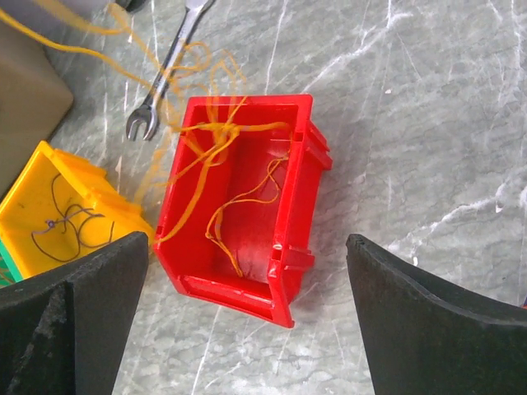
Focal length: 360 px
From the middle of the image, which direction, left or right, should a sideways sweep go so that it reaches the border having never met the yellow bin seen at (64, 214)?
Answer: right
If one arm comes in from the left edge of the photo and another from the right, which arm is nearer to the wrench seen at (144, 115), right or left?
Answer: left
